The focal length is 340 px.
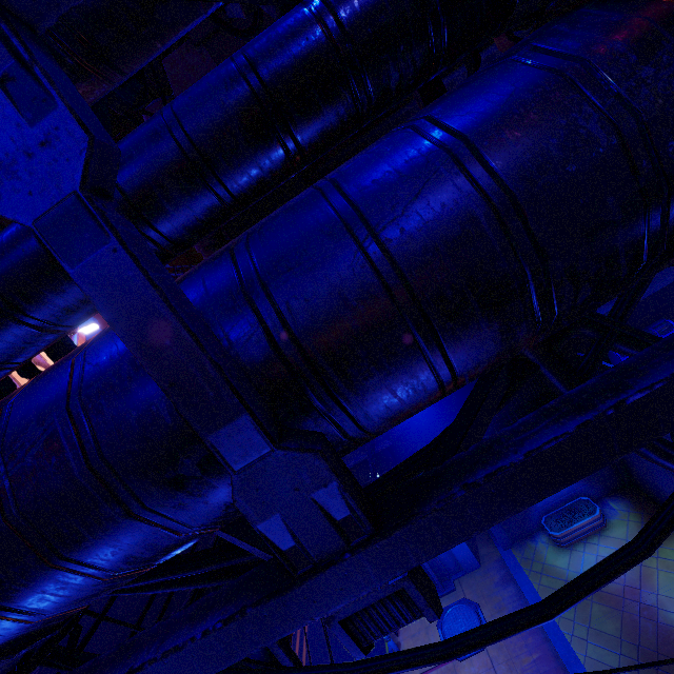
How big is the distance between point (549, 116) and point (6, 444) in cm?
269

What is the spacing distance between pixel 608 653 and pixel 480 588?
4636 mm

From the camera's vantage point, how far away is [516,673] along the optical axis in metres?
11.6

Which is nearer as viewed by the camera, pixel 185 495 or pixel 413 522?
pixel 413 522

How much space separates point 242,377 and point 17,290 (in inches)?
71.9

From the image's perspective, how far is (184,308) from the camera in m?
1.08

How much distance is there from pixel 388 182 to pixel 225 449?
46.4 inches

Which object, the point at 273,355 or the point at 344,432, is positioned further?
the point at 344,432

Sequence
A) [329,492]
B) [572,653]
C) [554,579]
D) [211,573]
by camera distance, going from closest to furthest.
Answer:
[329,492] → [211,573] → [572,653] → [554,579]

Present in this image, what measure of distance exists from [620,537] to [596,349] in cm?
1625

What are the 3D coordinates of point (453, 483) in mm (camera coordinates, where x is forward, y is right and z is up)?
(1250, 432, -545)

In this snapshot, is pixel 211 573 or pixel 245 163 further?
pixel 211 573

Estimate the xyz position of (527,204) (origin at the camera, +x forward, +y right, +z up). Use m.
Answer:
(1.25, 0.70, 0.49)

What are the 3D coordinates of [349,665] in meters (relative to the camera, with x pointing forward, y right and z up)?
(2.73, 0.10, -2.66)

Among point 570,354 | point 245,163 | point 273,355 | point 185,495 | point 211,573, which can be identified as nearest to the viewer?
point 273,355

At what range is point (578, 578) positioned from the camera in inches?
102

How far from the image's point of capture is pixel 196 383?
1.06m

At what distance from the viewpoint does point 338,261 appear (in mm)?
1344

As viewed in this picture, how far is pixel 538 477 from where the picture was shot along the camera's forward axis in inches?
46.8

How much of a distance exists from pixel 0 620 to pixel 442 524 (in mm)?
2258

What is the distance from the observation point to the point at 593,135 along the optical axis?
47.6 inches

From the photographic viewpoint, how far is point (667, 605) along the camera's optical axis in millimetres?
10945

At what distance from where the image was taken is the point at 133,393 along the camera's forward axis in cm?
146
